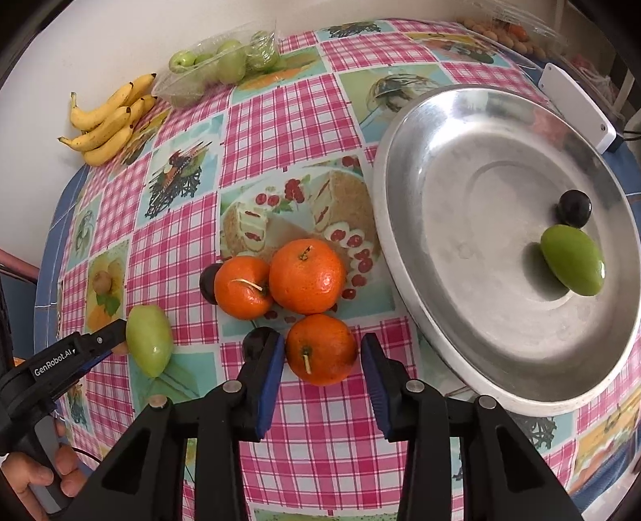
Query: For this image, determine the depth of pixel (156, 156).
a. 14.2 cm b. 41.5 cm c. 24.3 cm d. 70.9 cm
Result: c. 24.3 cm
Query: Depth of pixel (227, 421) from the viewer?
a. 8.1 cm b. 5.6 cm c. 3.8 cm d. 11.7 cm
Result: b. 5.6 cm
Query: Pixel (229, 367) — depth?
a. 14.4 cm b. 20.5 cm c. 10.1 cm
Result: a. 14.4 cm
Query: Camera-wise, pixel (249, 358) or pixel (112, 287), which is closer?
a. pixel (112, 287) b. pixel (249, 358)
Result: b. pixel (249, 358)
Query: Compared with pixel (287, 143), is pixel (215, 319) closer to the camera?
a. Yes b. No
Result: a. Yes
